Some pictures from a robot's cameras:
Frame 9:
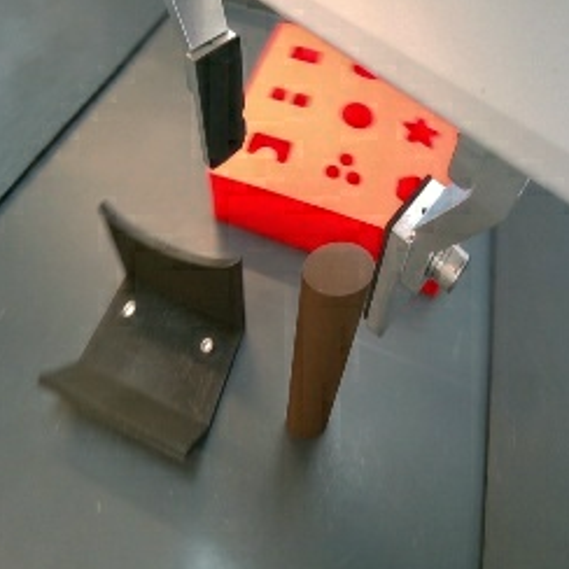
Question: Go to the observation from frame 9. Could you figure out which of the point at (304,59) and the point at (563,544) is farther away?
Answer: The point at (304,59)

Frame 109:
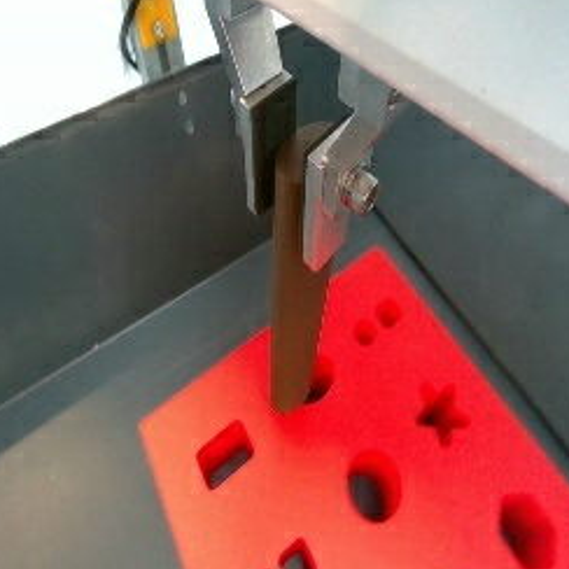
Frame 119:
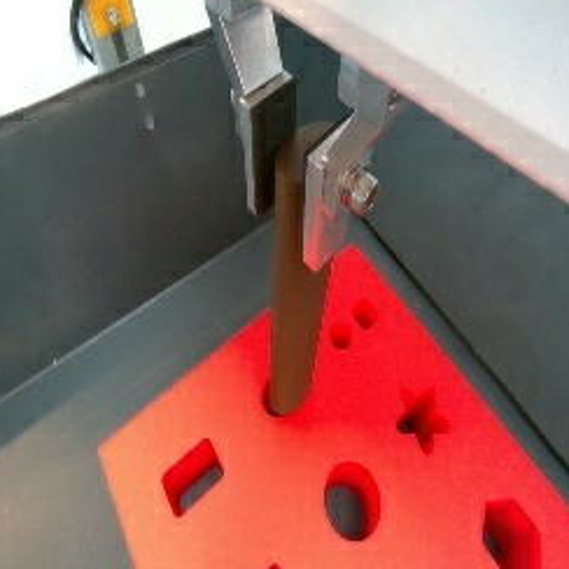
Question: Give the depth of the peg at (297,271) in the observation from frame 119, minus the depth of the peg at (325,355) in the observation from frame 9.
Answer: -1.1 inches

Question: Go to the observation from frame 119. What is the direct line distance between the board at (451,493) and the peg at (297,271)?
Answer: 6.1 inches

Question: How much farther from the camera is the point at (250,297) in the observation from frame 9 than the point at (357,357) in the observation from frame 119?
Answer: 2.8 inches

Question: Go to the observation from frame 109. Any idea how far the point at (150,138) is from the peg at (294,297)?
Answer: 7.5 inches

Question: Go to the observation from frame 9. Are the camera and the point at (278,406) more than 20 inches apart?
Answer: No

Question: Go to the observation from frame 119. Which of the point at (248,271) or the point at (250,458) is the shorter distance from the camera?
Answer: The point at (250,458)

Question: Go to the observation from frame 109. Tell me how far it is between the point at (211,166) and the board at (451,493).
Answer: 10.7 inches

